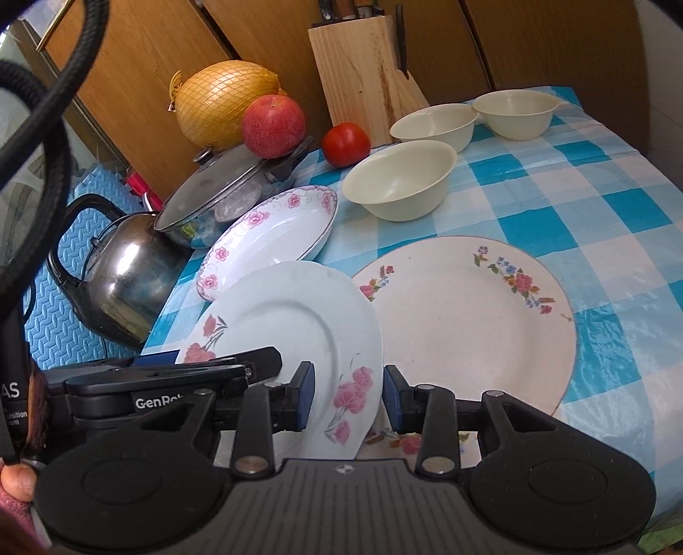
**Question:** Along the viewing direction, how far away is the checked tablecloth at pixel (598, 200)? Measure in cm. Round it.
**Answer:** 21 cm.

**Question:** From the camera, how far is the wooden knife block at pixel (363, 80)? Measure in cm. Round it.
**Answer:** Around 38 cm.

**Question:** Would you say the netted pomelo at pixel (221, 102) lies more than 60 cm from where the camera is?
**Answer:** No

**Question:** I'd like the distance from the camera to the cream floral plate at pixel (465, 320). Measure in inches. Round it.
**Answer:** The cream floral plate at pixel (465, 320) sits about 8 in away.

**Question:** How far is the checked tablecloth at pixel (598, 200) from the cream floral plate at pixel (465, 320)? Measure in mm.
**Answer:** About 185 mm.

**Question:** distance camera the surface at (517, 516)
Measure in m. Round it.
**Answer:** 0.04 m.

